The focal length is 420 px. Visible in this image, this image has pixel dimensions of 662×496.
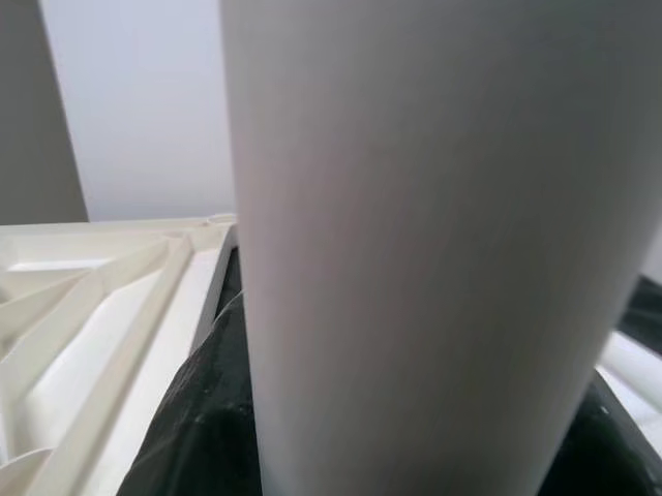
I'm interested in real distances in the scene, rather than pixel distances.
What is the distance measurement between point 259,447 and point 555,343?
4.6cm

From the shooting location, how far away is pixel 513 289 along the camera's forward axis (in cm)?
5.2

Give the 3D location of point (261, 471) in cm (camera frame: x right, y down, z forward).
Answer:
(-1.1, 3.5, 6.4)

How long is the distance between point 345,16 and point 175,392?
0.057m

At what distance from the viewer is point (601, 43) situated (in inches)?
1.67

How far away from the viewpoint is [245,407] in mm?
62

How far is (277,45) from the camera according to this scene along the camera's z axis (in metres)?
0.046

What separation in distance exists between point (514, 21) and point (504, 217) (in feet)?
0.067

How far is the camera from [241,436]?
61 millimetres

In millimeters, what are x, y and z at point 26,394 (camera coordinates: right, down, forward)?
(-246, 123, 339)

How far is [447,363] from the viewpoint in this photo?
56 millimetres

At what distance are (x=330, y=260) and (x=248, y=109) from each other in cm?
2.2

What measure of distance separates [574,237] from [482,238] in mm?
12

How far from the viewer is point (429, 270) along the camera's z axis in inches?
1.99

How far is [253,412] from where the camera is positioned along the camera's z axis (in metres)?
0.063

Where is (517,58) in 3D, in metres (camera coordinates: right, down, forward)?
(0.019, -0.019, 0.043)

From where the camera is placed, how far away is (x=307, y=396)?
0.060 metres
